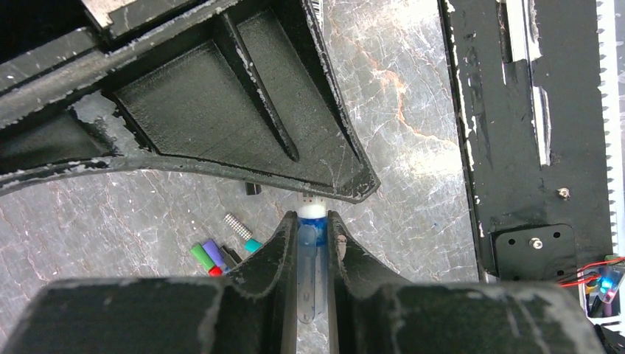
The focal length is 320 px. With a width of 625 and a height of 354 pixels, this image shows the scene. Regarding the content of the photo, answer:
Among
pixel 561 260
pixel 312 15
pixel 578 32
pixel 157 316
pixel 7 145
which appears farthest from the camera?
pixel 561 260

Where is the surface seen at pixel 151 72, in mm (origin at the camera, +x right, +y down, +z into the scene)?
(-45, -29, 86)

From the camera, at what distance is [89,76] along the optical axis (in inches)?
2.66

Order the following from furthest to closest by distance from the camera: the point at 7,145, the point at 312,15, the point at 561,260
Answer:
1. the point at 561,260
2. the point at 312,15
3. the point at 7,145

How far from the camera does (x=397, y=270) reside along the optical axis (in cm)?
33.7

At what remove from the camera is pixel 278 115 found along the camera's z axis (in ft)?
0.325

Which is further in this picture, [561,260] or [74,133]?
[561,260]

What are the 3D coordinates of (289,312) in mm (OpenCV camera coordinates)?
(-7, 36, 84)

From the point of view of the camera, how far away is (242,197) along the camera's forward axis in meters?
0.341

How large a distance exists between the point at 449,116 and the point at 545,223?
0.455 ft

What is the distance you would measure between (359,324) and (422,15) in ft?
0.981

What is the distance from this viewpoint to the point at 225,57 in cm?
9.3

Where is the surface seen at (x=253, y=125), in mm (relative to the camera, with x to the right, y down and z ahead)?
(-20, -16, 99)

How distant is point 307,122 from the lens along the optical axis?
4.20 inches

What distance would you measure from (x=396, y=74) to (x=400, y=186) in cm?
10.6

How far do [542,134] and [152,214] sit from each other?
1.336ft

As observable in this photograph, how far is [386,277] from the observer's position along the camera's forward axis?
0.076 meters

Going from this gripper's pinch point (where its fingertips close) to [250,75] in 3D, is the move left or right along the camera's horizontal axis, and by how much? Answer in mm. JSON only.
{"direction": "left", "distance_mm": 17}

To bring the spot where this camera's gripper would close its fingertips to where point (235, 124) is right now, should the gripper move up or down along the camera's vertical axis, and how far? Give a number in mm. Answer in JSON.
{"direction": "up", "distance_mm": 35}

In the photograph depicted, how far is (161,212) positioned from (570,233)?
0.421 meters

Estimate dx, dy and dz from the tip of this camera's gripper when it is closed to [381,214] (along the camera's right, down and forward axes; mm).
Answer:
(67, 19, 177)

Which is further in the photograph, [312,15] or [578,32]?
[578,32]

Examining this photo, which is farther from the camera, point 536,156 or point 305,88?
point 536,156

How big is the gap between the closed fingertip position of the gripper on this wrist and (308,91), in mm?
64

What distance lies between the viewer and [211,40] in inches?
3.59

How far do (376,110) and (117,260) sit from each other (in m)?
0.347

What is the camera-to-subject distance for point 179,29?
74 mm
